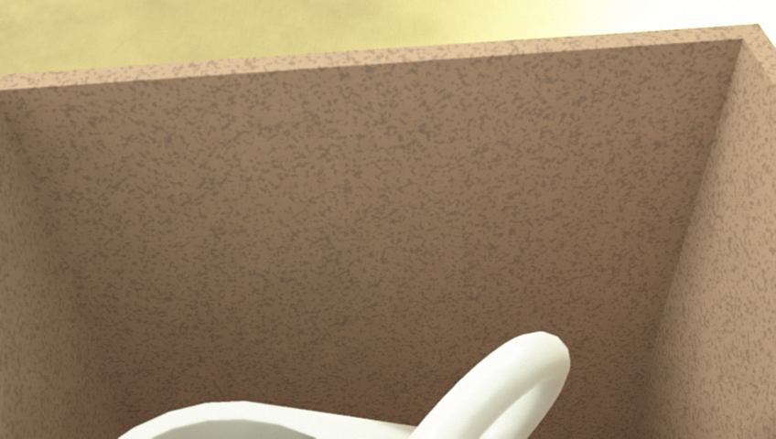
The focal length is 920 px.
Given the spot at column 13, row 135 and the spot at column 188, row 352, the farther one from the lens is the spot at column 188, row 352.
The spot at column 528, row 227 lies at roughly 0.274 meters from the camera.
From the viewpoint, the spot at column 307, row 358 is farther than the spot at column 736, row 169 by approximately 0.065 meters.
